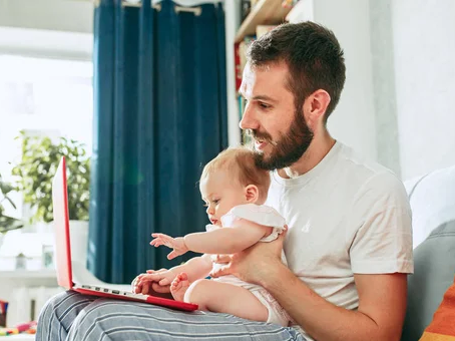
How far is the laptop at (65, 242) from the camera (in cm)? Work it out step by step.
Opposite edges: (61, 157), (197, 309)
True size: about 38.3 cm
Size in the image = sqrt((197 - 61)^2 + (309 - 157)^2) = 204 px
Focal length: about 570 px
Distance = focal length * true size / size in the image = 570 * 38.3 / 204 = 107.0 cm
